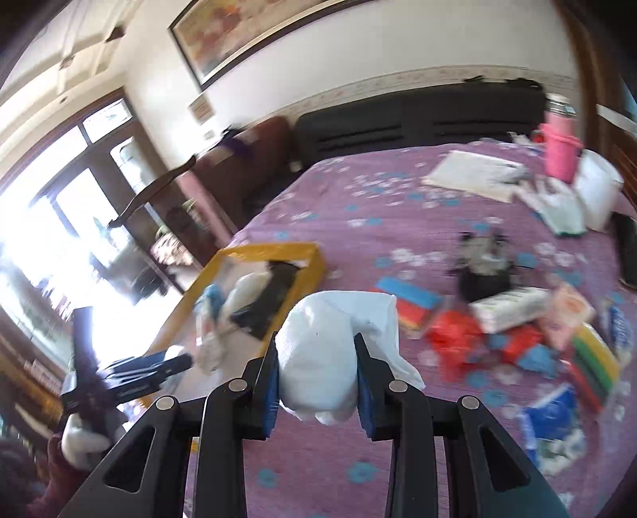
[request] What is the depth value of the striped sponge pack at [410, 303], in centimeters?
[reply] 24.2 cm from the camera.
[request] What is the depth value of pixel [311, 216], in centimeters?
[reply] 50.9 cm from the camera.
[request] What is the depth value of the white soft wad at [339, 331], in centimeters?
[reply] 10.4 cm from the camera.
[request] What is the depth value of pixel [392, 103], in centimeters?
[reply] 116.7 cm from the camera.
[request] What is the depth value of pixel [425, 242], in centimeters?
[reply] 32.9 cm from the camera.
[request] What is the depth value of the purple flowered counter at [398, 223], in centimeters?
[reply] 38.2 cm from the camera.
